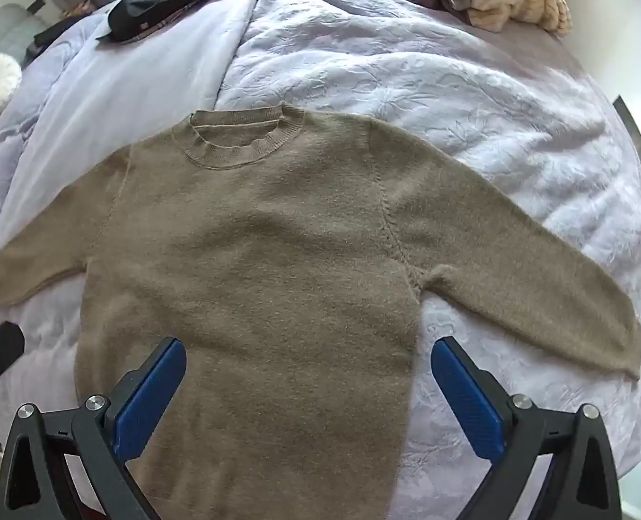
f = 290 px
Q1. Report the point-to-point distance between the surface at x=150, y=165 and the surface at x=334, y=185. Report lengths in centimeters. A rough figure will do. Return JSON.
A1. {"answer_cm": 25}

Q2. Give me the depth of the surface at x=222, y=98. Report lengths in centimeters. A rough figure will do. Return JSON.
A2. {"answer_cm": 35}

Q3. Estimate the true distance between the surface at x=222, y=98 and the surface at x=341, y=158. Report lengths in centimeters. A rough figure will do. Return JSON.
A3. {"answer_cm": 21}

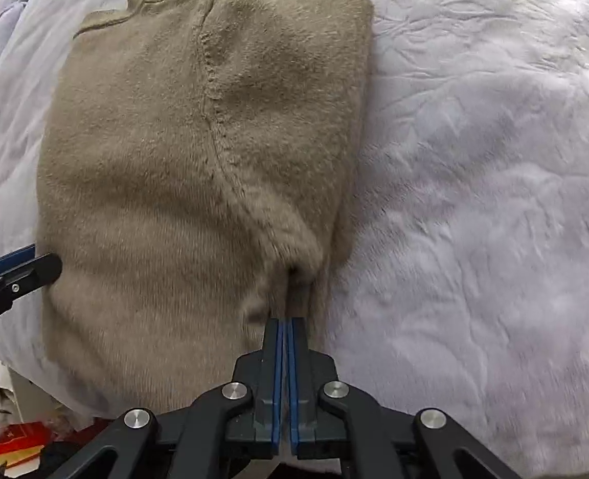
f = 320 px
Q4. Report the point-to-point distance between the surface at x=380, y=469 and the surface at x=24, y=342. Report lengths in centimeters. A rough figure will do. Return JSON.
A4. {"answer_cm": 36}

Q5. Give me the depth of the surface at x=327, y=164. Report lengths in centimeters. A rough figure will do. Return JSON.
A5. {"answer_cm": 13}

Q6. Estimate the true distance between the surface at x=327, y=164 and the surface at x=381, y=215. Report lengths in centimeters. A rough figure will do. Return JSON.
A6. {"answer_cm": 4}

